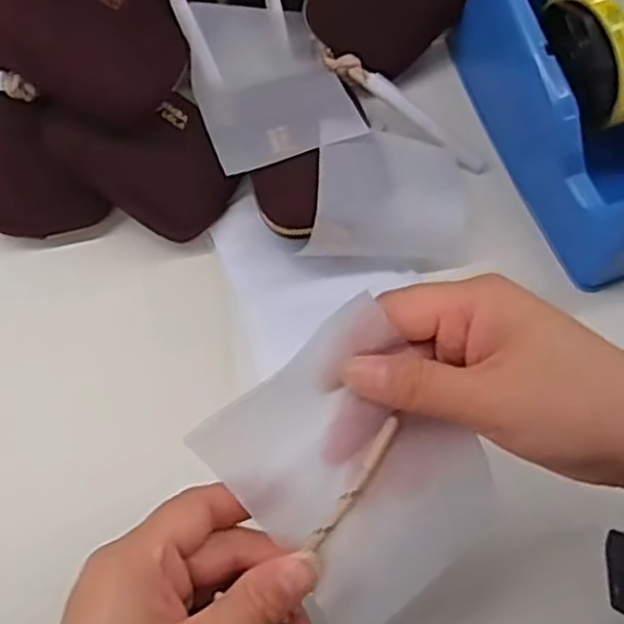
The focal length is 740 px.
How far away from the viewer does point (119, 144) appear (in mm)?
431

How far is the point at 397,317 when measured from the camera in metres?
0.298

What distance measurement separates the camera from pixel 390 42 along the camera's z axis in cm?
47.3

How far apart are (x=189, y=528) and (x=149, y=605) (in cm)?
3.1

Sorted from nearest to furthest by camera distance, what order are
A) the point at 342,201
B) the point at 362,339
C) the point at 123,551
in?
the point at 123,551 → the point at 362,339 → the point at 342,201

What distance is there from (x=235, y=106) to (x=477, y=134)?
16.7 centimetres

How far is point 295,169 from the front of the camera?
1.427 feet

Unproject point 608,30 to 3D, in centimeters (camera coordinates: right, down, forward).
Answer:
(16.2, -15.6, 40.0)

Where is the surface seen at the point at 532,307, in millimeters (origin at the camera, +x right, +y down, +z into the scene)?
(83, -3, 285)

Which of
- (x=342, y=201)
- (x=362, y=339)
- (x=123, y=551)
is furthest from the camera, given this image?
(x=342, y=201)

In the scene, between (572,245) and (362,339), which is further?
(572,245)

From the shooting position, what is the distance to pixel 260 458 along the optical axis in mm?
296

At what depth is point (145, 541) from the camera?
270mm

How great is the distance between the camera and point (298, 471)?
0.302 meters

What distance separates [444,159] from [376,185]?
6.3 centimetres

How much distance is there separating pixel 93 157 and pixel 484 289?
253 mm

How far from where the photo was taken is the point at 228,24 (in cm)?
47.9

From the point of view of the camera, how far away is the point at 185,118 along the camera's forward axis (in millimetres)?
446

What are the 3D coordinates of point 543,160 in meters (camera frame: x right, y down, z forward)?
(0.141, -0.094, 0.453)

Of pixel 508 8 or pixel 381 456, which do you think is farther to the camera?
pixel 508 8

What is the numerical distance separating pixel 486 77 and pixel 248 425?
0.312 meters

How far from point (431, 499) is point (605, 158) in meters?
0.264
